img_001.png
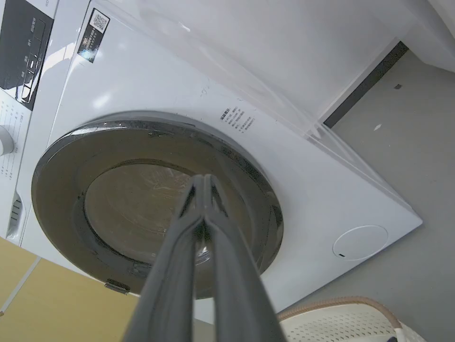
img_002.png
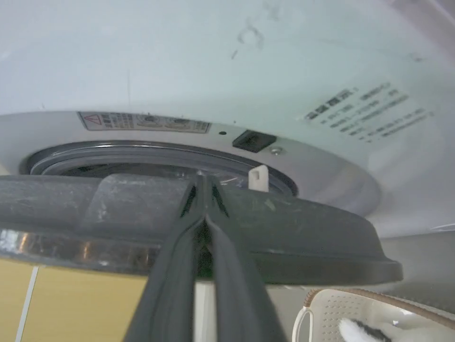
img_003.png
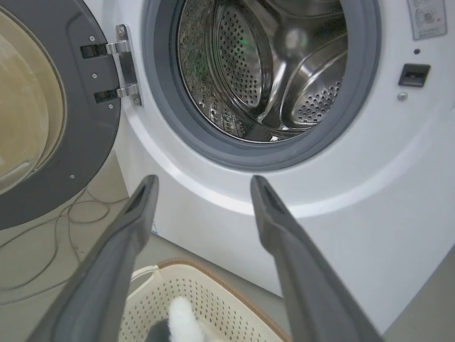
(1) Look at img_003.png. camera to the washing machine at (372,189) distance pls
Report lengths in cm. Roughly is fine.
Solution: About 31 centimetres from the camera.
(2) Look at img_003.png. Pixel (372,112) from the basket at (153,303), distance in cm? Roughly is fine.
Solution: Looks like 47 centimetres.
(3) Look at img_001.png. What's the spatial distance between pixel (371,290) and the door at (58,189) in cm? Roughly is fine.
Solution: Around 69 centimetres.
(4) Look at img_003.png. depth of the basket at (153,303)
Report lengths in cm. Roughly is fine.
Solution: I'd say 43 centimetres.
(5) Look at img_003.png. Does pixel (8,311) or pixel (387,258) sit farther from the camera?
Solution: Probably pixel (8,311).
